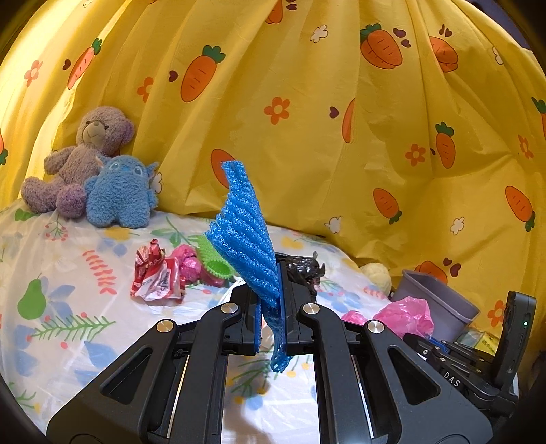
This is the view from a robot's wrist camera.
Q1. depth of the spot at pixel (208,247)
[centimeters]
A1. 35.1 centimeters

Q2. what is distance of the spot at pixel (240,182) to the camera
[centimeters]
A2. 10.6 centimeters

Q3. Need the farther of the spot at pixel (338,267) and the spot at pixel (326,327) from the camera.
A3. the spot at pixel (338,267)

